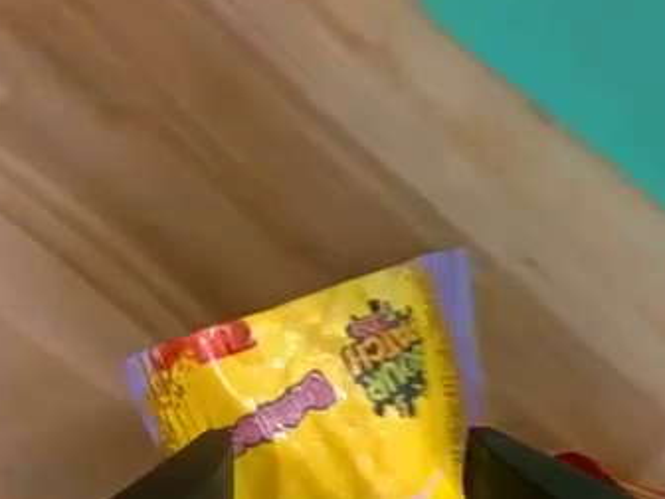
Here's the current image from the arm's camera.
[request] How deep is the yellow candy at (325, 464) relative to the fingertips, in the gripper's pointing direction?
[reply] 1.0 centimeters
